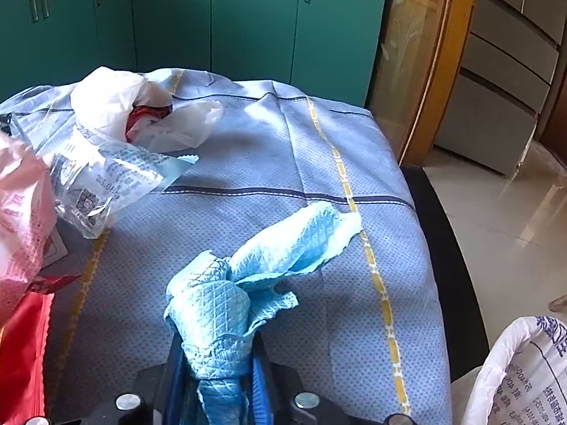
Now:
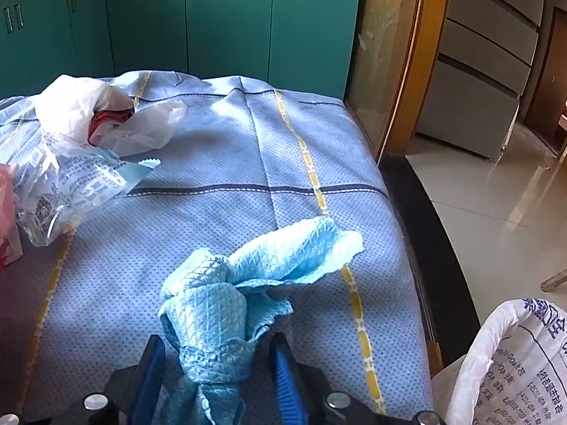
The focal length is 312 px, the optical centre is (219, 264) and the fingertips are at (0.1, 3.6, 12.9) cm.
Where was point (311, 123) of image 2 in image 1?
[343, 133]
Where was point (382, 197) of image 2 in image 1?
[411, 210]
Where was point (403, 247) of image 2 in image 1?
[429, 259]
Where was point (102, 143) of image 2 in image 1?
[138, 139]
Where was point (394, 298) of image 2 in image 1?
[421, 308]
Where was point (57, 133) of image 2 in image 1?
[93, 125]
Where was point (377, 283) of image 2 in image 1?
[406, 293]
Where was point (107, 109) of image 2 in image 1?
[146, 105]
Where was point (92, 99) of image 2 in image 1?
[132, 93]
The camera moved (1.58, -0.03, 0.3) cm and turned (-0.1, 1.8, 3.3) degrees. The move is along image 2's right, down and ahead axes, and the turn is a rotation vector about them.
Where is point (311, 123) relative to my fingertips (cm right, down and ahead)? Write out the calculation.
Match in image 1: (343, 133)
Lens distortion: too large to triangulate
Depth by eye: about 26.3 cm
Right of the camera: about 8.7 cm
Down from the camera: about -13.2 cm
Offset = (right, down, depth) - fingertips = (8.7, -13.2, 26.3) - (0.1, 3.6, 12.9) = (8.6, -16.8, 13.4) cm
Between the fingers? no
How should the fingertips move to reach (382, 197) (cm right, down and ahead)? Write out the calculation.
Match in image 1: (411, 210)
Lens distortion: too large to triangulate
Depth by eye: about 19.8 cm
Right of the camera: about 11.7 cm
Down from the camera: about -4.8 cm
Offset = (right, down, depth) - fingertips = (11.7, -4.8, 19.8) - (0.1, 3.6, 12.9) = (11.6, -8.4, 6.9) cm
Between the fingers? no
